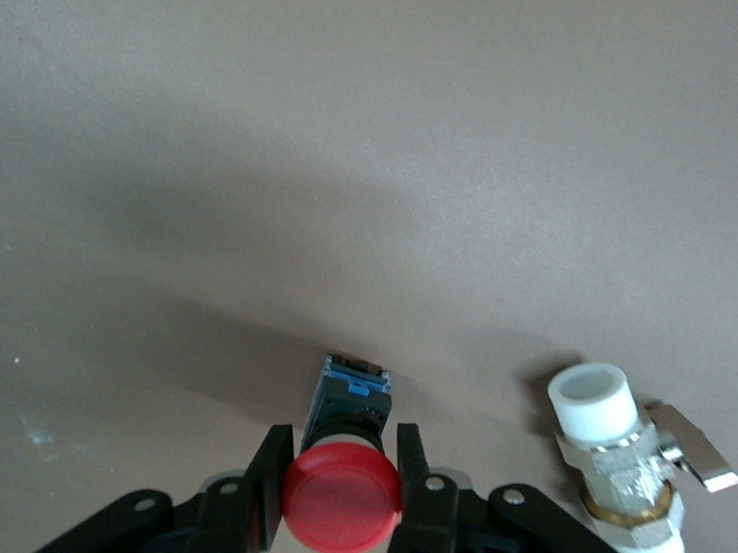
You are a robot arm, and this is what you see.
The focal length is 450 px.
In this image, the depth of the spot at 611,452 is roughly 7.4 in.
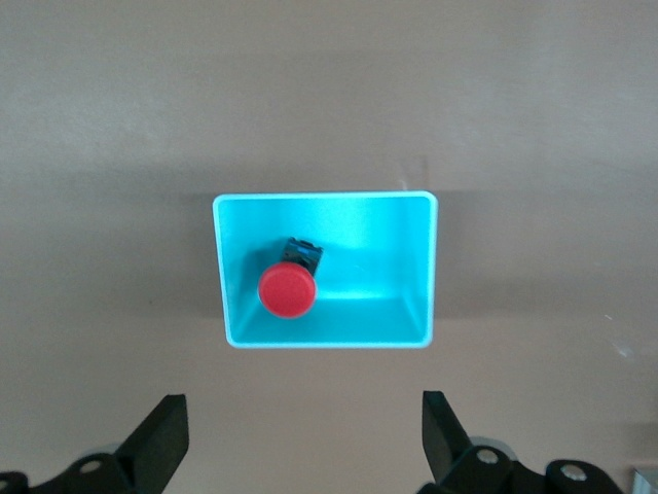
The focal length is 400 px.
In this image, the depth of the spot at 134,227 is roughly 13.3 in.
